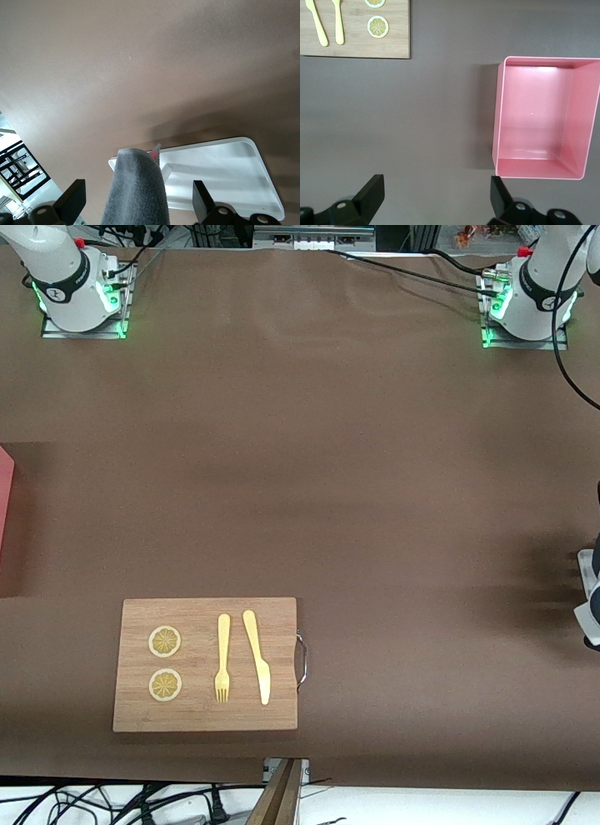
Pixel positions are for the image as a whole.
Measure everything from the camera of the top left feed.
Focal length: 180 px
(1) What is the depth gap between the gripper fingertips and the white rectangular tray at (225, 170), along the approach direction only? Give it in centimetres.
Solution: about 3.5cm
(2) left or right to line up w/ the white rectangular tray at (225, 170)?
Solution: right
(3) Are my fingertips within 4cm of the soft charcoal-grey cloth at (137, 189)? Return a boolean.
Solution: true
